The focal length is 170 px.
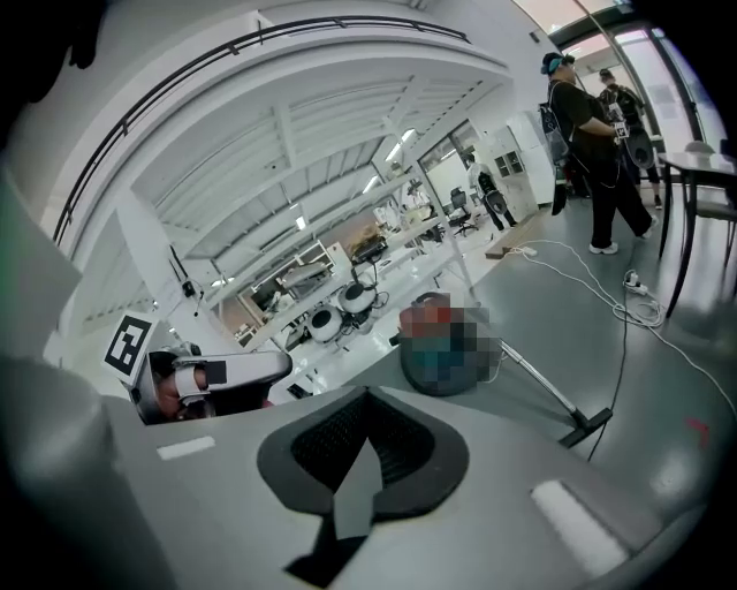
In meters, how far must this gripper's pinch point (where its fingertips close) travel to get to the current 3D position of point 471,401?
0.952

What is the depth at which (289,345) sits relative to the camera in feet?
6.048

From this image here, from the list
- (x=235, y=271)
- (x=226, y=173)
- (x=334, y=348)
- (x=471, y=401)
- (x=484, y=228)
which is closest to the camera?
(x=471, y=401)

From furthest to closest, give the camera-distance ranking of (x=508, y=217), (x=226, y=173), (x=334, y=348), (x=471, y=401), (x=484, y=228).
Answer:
(x=484, y=228)
(x=508, y=217)
(x=226, y=173)
(x=334, y=348)
(x=471, y=401)

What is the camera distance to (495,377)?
75.7 cm

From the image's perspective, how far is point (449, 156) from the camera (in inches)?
153.79

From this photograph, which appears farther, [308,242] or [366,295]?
[308,242]

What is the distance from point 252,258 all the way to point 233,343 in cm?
466.0

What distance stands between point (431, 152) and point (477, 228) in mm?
2947

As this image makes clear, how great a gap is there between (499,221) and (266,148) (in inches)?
162.52

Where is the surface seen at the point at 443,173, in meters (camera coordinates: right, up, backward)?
(2.355, 3.906, -4.504)

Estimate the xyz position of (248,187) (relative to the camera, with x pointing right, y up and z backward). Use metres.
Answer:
(-1.845, 1.705, -2.086)

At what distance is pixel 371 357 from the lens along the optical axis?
5.887 ft

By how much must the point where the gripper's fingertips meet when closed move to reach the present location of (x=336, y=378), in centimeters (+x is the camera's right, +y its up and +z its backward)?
(-33.4, -81.1, -165.6)

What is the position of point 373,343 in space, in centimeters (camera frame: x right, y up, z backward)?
(6.0, -53.2, -198.7)

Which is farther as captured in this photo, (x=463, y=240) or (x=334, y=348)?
(x=463, y=240)

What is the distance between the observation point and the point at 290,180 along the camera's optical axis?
112.7 centimetres

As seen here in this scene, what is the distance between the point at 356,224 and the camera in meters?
5.934

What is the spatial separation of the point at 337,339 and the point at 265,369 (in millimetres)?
1225

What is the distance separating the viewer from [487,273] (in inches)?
61.40

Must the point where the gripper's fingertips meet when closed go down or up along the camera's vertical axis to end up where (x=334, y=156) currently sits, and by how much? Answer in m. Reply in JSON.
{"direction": "up", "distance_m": 1.170}

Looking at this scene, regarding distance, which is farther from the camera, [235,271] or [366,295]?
[235,271]

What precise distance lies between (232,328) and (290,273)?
19.654 ft

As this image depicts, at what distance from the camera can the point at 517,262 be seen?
4.582 feet

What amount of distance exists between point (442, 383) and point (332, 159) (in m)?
1.788

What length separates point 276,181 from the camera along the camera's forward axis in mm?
974

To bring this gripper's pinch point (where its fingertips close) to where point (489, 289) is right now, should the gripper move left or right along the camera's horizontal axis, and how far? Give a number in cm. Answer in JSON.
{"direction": "right", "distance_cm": 108.2}
